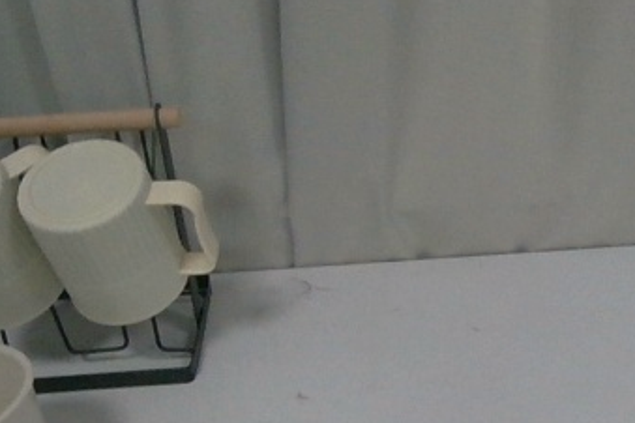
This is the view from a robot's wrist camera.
Prompt: Width across the small white cup at column 102, row 223, please.
(a) 0.163 m (b) 0.053 m (c) 0.093 m (d) 0.030 m
Response: c

